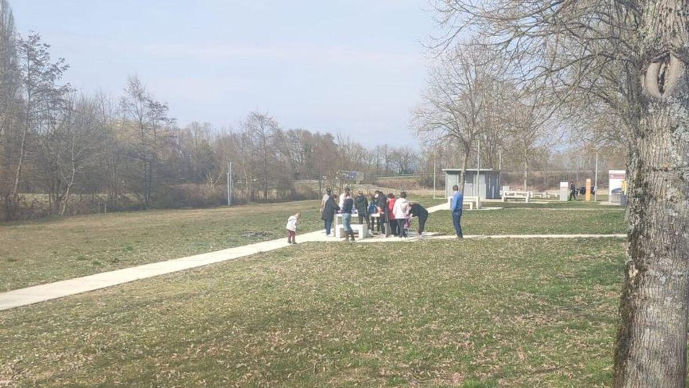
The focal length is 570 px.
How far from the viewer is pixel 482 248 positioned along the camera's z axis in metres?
14.5

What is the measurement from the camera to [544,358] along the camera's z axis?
5305mm

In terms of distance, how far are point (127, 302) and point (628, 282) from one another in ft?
25.2

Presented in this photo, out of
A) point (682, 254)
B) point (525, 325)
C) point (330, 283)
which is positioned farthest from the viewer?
point (330, 283)

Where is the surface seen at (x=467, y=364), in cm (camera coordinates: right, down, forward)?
(113, 157, 523)

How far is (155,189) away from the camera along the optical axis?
56.6m

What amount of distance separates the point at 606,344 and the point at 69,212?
4483 cm

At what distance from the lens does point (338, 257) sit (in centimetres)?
1380

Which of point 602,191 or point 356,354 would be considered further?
point 602,191

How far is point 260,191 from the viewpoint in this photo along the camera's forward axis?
69125mm

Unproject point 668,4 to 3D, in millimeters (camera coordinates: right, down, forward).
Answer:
(2036, -1187, 3572)

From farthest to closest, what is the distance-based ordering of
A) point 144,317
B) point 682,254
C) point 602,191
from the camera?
point 602,191 → point 144,317 → point 682,254

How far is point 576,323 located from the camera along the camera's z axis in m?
6.60

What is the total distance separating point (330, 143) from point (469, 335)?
228 feet

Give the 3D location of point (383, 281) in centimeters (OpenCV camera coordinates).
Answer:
(69, 155, 1009)

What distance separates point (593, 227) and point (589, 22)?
1090cm

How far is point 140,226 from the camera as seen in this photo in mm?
29781

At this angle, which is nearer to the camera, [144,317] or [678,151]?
[678,151]

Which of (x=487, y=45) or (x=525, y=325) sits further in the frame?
(x=487, y=45)

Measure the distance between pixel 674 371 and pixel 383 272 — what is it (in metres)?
7.78

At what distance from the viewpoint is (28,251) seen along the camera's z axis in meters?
17.9

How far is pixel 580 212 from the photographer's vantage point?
96.2 feet

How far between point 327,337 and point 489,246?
9.49m
